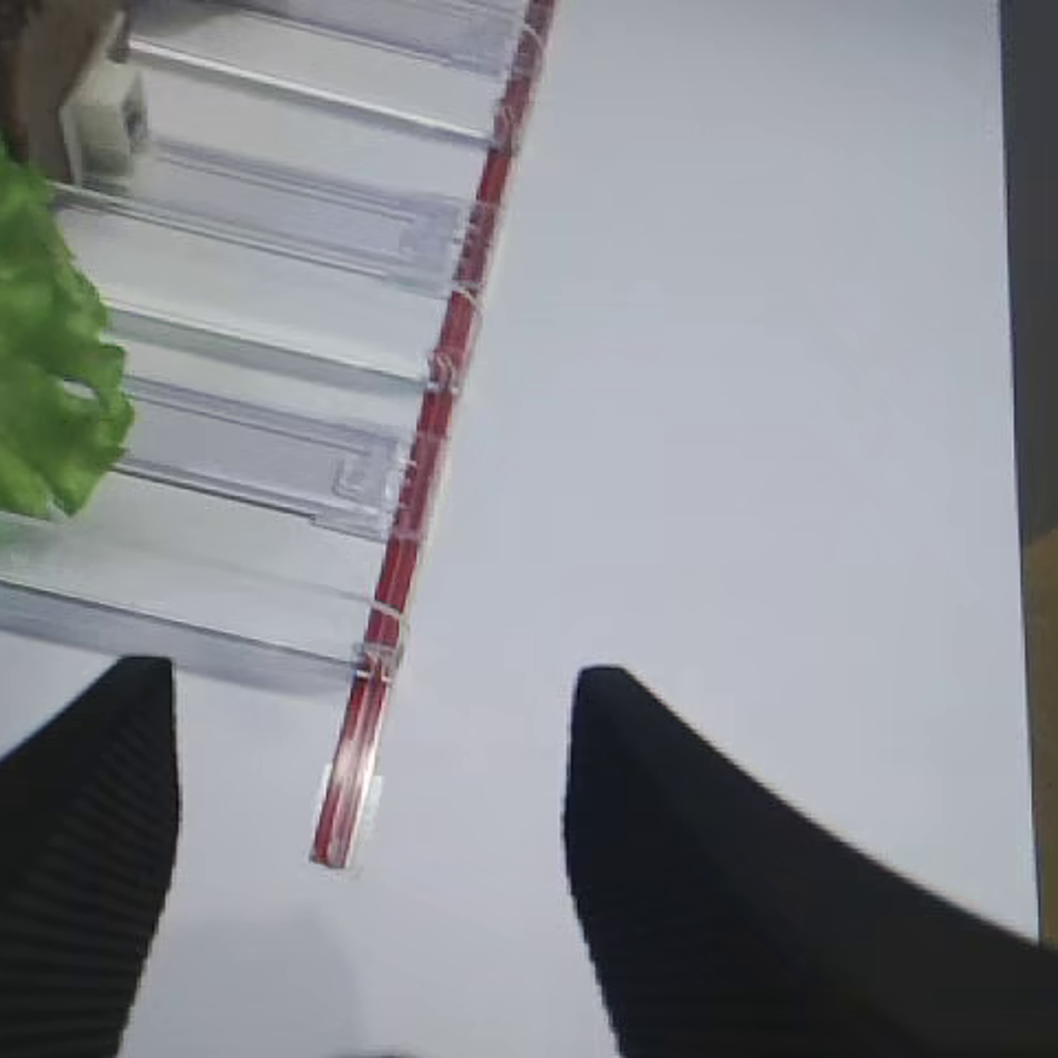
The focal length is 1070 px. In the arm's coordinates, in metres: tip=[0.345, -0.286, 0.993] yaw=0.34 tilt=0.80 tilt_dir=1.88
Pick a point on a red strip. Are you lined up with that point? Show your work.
Red strip: at (344, 803)
Going straight down, the gripper lands at: (351, 875)
Gap right in the image: about -0.003 m
Gap up in the image: about 0.019 m
Image right, in the arm's axes = (cos(yaw), sin(yaw)) = (cos(0.34), sin(0.34)) = (0.943, 0.333)
Image up, in the arm's axes = (-sin(yaw), cos(yaw)) = (-0.333, 0.943)
Move = gap right * image right + gap up * image up = -0.003 * (0.943, 0.333) + 0.019 * (-0.333, 0.943) = (-0.009, 0.017) m
New position = tip + move = (0.345, -0.286) + (-0.009, 0.017) = (0.336, -0.269) m
Distance to move = sqrt((-0.009)^2 + 0.017^2) = 0.019 m
Lined up (within 0.02 m)? 0.019 < 0.02, so yes
